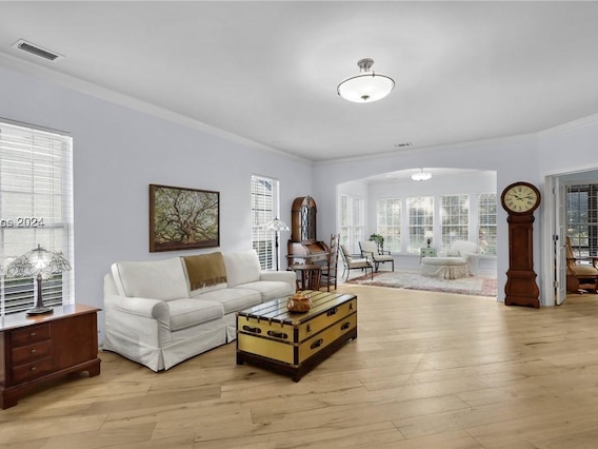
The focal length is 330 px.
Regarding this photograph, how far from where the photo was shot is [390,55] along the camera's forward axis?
2.79 meters

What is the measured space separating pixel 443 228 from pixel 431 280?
2.28 meters

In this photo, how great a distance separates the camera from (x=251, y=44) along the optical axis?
2.64 metres

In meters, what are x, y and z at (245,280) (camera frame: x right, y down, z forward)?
(-0.74, 0.78, 4.66)

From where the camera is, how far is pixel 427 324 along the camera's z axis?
4.33 meters

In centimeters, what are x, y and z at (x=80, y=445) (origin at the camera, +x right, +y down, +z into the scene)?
(-130, 131, 199)

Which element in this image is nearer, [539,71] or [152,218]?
[539,71]

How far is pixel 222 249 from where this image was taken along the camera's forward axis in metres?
5.01

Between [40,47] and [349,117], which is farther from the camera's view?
[349,117]

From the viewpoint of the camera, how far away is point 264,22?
2348 mm

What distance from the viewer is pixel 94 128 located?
349 centimetres

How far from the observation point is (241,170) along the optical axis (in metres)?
5.41

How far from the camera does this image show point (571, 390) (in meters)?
2.60

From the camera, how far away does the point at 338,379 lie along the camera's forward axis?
110 inches

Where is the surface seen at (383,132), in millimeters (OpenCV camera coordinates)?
(1302, -1416, 5145)

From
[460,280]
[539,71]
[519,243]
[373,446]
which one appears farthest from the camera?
[460,280]

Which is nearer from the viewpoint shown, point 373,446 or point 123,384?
point 373,446

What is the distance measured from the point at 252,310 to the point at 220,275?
4.12 ft

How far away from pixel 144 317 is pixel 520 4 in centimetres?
376

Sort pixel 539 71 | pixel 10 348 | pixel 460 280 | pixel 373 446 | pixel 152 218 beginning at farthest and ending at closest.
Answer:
1. pixel 460 280
2. pixel 152 218
3. pixel 539 71
4. pixel 10 348
5. pixel 373 446

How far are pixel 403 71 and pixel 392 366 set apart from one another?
8.90ft

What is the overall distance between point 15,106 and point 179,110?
1.62 metres

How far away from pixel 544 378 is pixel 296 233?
4.43 metres
